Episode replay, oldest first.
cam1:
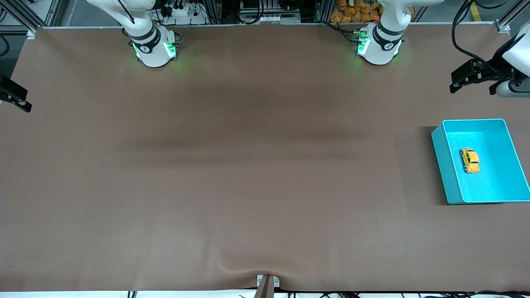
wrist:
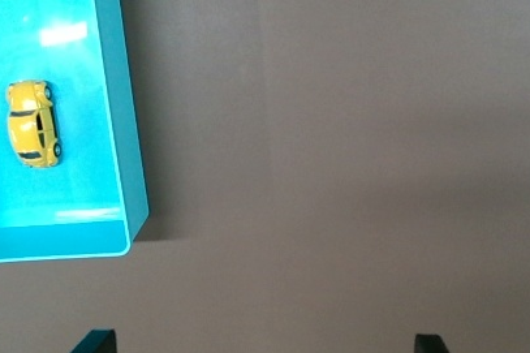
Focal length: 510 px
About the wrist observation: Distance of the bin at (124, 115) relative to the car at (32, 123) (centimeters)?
11.0 cm.

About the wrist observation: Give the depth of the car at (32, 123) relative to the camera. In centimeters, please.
58.1 cm.

